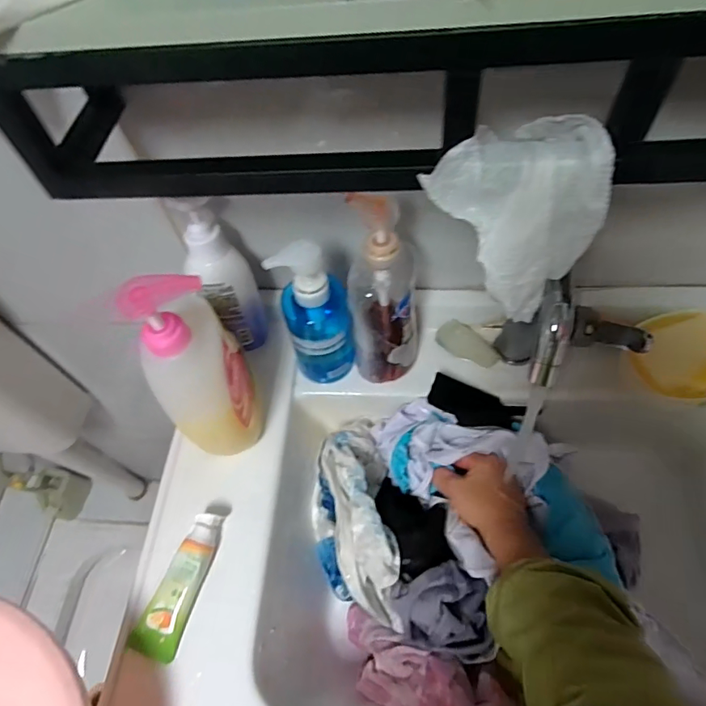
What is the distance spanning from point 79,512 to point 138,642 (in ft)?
3.685

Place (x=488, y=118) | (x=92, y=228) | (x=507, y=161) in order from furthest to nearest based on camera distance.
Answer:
1. (x=92, y=228)
2. (x=488, y=118)
3. (x=507, y=161)

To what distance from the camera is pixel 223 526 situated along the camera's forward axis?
0.493 m

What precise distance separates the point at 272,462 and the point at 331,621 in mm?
194

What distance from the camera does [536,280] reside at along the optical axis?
1.170 feet

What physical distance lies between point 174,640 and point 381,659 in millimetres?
192

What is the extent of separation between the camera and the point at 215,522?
1.576ft

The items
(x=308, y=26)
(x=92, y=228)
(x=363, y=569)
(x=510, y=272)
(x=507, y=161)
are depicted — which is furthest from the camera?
(x=92, y=228)

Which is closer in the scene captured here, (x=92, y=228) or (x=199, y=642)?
(x=199, y=642)

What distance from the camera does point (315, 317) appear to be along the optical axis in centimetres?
51.6

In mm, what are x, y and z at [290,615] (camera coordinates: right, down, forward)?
(-63, 266, 492)

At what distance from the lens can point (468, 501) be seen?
19.46 inches

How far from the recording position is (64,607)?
52.11 inches

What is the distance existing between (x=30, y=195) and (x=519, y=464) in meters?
1.073

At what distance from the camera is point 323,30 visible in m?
0.245

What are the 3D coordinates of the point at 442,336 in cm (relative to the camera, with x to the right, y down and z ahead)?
(10.8, -2.0, 58.5)

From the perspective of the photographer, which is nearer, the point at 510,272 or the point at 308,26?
the point at 308,26

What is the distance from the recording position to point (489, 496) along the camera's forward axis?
49.1 centimetres

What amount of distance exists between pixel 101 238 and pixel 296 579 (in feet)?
3.281

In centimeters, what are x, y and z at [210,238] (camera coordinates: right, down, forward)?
(-14.4, -11.5, 48.9)

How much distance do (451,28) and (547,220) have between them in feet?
0.448

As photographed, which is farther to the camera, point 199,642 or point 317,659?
point 317,659

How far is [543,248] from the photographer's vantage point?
1.104 feet
